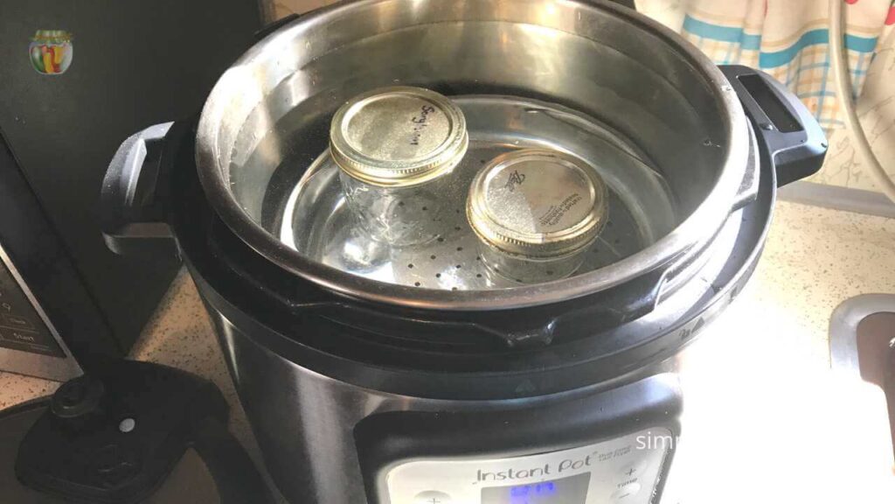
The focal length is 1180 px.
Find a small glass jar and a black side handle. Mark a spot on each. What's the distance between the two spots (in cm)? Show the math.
Small glass jar: at (398, 159), depth: about 61.4 cm
Black side handle: at (141, 192), depth: about 57.4 cm
Offset in the image plane: about 12.4 cm
Depth offset = 61.4 - 57.4 = 4.0 cm
Total distance = sqrt(offset in the image plane^2 + depth offset^2) = sqrt(12.4^2 + 4.0^2) = 13.0 cm
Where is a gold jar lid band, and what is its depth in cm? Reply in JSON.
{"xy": [537, 203], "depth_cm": 61.1}
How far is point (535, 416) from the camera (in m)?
0.498
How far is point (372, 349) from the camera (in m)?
0.499
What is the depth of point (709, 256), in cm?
52.7
